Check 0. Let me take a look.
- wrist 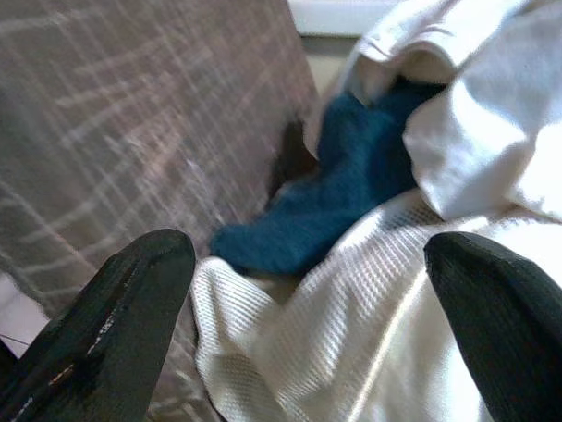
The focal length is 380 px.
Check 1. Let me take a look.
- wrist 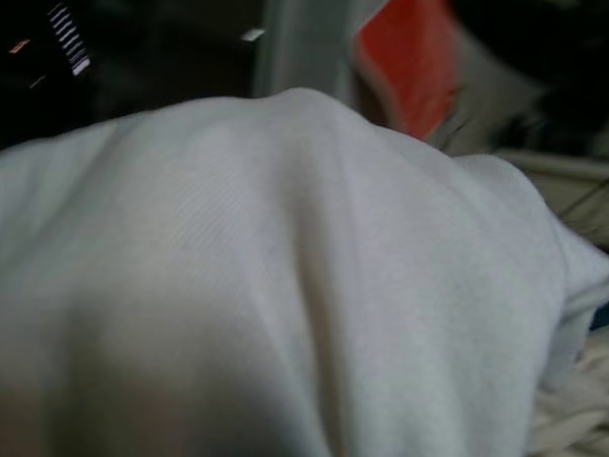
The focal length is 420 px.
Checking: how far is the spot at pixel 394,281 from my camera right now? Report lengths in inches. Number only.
2.5
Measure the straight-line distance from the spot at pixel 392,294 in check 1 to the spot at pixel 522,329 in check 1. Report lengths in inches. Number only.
0.9
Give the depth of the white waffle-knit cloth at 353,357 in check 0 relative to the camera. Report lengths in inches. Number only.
5.4
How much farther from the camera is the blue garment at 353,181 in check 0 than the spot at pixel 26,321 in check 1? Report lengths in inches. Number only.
6.2
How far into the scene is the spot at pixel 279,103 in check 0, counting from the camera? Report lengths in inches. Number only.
14.1
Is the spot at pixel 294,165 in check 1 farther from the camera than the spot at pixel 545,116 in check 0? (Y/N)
N
